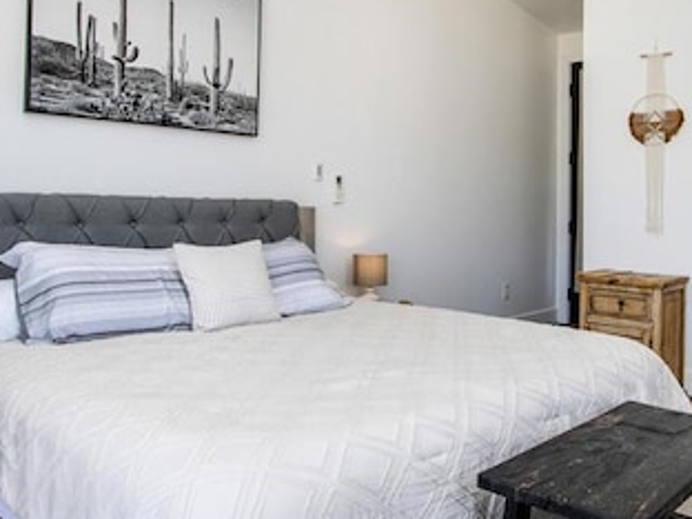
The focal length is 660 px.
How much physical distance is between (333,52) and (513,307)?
2.85m

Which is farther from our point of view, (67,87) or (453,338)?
(67,87)

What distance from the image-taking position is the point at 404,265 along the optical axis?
15.3ft

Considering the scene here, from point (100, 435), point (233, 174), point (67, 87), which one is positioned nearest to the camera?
point (100, 435)

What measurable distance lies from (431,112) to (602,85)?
123 centimetres

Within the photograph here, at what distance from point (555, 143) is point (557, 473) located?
17.4ft

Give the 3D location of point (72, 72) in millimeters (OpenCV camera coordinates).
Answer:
(-1210, -843, 2989)

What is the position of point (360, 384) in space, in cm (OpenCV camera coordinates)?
(4, 33, 181)

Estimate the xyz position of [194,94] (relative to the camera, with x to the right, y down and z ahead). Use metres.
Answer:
(-0.77, -0.85, 3.40)

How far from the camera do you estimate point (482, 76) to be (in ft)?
17.3

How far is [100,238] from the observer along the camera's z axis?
3.02 m

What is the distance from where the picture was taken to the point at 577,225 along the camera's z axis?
6.33 metres

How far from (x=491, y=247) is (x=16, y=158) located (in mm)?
3673

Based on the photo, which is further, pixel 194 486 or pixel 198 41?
pixel 198 41

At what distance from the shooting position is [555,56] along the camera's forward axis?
6.22 meters

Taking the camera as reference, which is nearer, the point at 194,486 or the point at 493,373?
the point at 194,486

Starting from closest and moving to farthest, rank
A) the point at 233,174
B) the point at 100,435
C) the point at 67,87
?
the point at 100,435 < the point at 67,87 < the point at 233,174

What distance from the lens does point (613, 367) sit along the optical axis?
83.5 inches

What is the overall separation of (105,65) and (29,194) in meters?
0.68

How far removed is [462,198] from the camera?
5.15 meters

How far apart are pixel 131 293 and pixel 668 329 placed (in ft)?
9.18

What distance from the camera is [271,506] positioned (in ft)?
3.92

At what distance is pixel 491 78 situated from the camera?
212 inches
